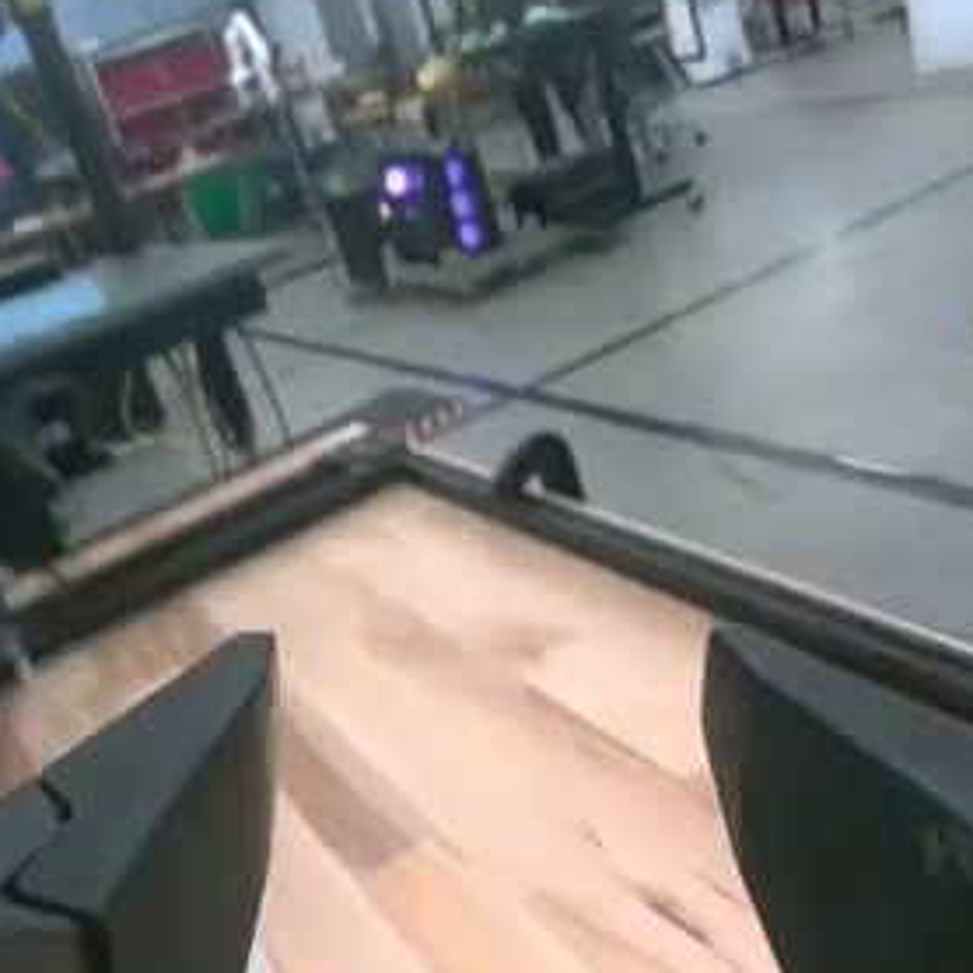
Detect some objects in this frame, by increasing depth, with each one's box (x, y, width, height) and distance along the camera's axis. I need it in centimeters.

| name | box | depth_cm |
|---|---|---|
| computer with purple lights | [374, 147, 130, 119] | 518.1 |
| green bin | [186, 164, 62, 74] | 567.2 |

